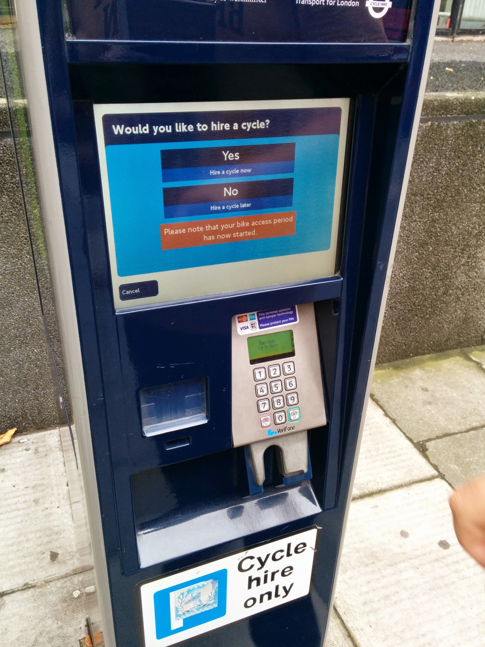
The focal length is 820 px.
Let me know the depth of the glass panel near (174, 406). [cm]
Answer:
roughly 96.3 cm
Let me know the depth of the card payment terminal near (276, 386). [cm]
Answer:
roughly 99.8 cm
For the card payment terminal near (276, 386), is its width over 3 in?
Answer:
yes
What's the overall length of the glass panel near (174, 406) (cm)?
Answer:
roughly 8.2 cm
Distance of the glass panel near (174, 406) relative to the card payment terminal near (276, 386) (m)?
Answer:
roughly 0.129 m
